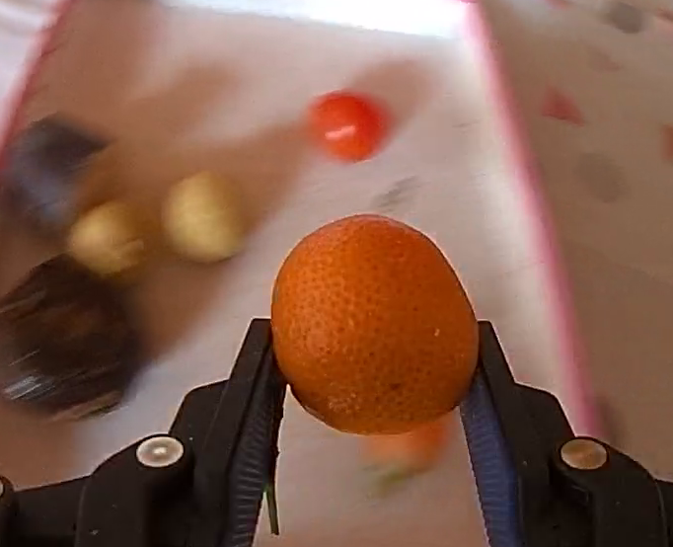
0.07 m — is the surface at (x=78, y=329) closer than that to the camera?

No

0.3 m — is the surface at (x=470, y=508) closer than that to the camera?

Yes

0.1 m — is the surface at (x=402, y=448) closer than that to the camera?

No

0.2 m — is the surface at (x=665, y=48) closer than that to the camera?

No

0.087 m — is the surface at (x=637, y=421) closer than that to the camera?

No

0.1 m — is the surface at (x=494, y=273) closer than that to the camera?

No

